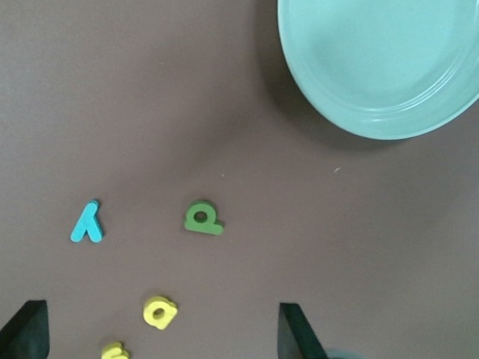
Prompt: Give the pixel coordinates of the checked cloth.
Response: No checked cloth in view

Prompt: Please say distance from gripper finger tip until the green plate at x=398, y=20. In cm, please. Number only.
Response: 28.6

